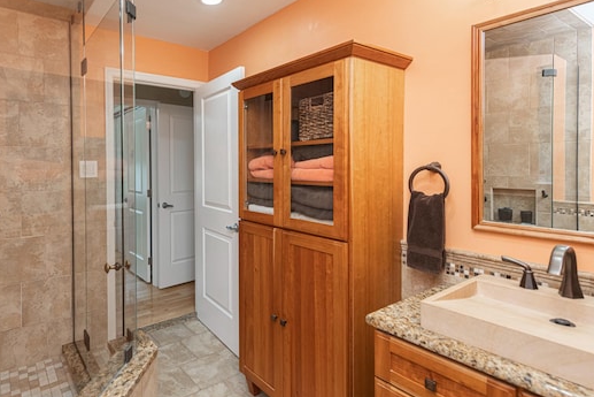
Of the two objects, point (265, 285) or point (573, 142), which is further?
point (265, 285)

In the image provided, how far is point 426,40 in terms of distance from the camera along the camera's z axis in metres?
1.60

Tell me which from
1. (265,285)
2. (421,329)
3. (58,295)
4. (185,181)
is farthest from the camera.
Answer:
(185,181)

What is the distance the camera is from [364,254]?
4.98 ft

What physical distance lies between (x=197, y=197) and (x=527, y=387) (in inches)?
101

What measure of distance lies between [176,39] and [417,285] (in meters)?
2.51

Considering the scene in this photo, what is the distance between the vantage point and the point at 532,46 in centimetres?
133

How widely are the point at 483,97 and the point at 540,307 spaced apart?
789mm

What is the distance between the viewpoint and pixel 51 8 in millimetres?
2208

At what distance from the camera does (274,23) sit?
7.84 feet

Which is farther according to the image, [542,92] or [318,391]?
[318,391]

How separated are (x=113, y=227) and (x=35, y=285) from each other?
759mm

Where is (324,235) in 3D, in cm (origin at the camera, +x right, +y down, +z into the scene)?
(12, 16, 156)

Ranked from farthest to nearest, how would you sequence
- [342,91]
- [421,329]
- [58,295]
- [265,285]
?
[58,295], [265,285], [342,91], [421,329]

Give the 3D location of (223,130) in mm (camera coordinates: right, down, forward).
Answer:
(-529, -485, 2542)

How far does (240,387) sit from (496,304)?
5.19ft

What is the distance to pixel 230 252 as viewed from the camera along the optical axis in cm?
257

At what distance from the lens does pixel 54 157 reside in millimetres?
2281

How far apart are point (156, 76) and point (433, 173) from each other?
223cm

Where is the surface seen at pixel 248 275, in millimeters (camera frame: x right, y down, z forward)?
(-279, 439, 2045)

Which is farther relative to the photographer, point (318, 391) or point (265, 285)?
point (265, 285)

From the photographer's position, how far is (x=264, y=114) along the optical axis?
1952mm

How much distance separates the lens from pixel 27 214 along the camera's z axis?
7.24 ft
